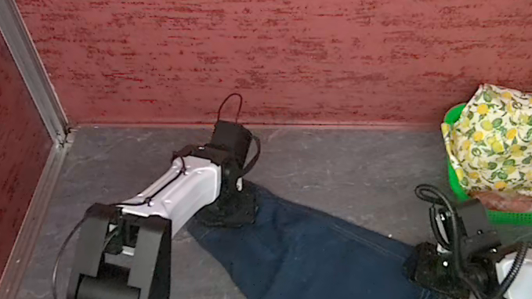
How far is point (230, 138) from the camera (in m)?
0.88
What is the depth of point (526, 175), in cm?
107.4
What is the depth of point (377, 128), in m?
1.27
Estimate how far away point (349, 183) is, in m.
1.15
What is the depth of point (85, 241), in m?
0.60
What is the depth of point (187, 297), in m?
0.99
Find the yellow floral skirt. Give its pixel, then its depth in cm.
(508, 142), 114.8 cm
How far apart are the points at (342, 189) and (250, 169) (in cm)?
27.1
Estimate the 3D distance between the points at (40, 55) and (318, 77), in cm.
55.8
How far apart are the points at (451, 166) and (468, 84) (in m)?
0.23
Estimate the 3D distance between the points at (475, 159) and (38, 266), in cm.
85.6
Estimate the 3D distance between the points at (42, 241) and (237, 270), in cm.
38.5
